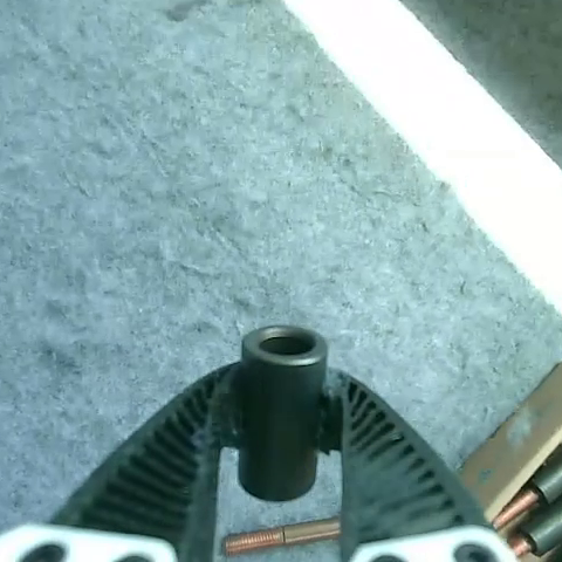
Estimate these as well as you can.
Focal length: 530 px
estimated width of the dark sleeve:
1.9 centimetres
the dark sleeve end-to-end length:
3.9 centimetres
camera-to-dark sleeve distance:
11.4 centimetres
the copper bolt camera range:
26.1 centimetres
